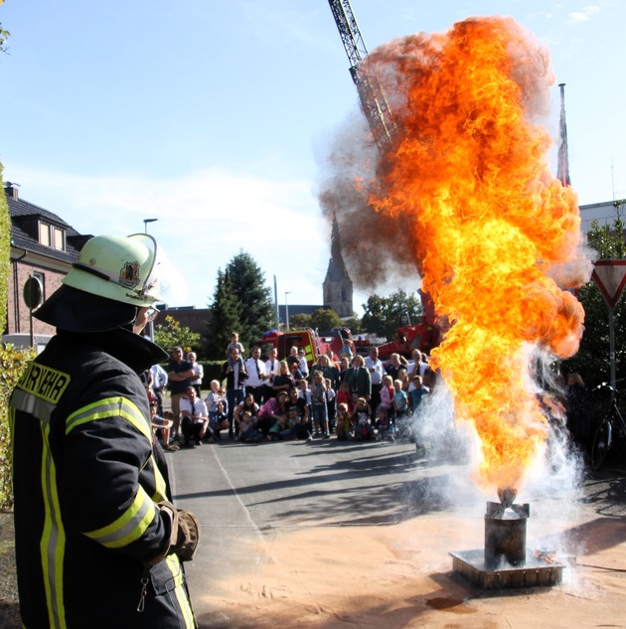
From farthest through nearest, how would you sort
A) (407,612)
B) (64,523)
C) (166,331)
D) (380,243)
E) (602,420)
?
(166,331)
(380,243)
(602,420)
(407,612)
(64,523)

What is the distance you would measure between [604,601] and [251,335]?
47.5 m

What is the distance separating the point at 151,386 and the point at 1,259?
6251 millimetres

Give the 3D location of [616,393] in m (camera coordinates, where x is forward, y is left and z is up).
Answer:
(10.07, -4.62, -1.20)

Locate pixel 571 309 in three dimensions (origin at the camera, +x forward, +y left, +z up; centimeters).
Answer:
(664, -260, 5)

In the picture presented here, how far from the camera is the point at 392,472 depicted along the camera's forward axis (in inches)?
400

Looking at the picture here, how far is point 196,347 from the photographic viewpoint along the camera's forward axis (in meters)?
46.6

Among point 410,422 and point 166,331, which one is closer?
point 410,422

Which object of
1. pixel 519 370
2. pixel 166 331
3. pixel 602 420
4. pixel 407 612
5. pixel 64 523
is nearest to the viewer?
pixel 64 523

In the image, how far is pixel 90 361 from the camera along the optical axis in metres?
2.21

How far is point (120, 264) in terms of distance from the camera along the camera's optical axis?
2.48m

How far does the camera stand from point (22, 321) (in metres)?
30.5

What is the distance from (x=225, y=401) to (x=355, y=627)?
11.2 m

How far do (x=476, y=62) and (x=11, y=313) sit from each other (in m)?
28.1

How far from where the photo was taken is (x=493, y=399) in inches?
225

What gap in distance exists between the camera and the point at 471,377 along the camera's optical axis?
19.1 ft

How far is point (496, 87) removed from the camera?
613 cm

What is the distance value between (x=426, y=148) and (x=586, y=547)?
4.09m

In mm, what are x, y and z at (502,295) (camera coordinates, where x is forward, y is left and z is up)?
(5766, -1650, 165)

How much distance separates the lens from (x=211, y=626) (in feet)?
14.9

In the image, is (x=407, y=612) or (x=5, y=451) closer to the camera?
(x=407, y=612)

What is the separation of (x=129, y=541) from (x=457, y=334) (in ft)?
14.5
